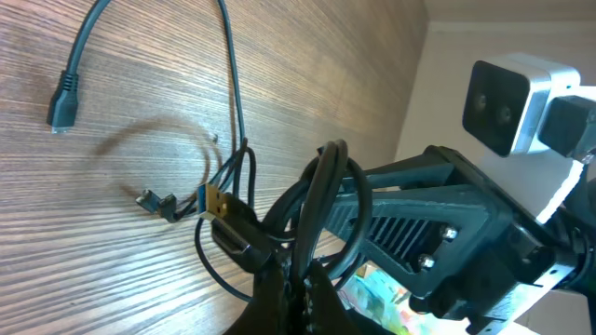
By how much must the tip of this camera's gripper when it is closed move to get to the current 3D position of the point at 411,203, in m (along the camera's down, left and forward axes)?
(-0.017, -0.054, 0.048)

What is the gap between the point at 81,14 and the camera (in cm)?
20.7

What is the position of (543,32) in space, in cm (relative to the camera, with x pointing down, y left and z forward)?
(-34.8, -62.4, 76.2)

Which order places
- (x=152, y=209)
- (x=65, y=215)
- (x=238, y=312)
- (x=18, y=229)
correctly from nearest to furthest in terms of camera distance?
(x=18, y=229)
(x=65, y=215)
(x=152, y=209)
(x=238, y=312)

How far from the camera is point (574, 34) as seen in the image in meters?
0.732

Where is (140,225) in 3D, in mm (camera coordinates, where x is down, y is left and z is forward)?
(54, 150, 284)

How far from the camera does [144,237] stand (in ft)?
0.954

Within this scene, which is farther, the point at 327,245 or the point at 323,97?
the point at 327,245

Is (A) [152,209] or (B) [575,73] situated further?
(A) [152,209]

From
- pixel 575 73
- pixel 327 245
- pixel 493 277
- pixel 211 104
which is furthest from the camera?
pixel 327 245

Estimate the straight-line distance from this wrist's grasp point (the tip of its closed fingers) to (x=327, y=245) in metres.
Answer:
0.608

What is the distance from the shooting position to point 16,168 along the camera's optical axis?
0.651 ft

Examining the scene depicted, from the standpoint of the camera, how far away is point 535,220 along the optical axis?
0.478 ft

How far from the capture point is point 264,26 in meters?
0.351

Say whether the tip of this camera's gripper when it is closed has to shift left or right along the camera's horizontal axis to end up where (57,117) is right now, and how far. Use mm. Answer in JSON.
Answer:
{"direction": "left", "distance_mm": 162}

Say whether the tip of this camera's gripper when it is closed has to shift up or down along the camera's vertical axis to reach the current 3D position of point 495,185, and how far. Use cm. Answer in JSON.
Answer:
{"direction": "up", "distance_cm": 2.4}

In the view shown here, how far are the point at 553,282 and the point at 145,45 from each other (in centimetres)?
31.1

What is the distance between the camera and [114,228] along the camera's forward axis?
0.864 ft

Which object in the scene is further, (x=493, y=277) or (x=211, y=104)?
(x=211, y=104)

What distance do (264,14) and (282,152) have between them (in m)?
0.184

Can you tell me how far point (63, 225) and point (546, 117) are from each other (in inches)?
12.39

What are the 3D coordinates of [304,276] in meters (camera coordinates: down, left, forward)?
(0.031, -0.002, 0.085)

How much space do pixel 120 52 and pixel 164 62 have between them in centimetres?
3.7

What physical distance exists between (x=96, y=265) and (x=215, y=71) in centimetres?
21.2

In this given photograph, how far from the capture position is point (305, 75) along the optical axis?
0.446 meters

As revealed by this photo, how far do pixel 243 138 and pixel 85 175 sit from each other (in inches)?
6.80

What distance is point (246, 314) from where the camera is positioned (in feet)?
0.202
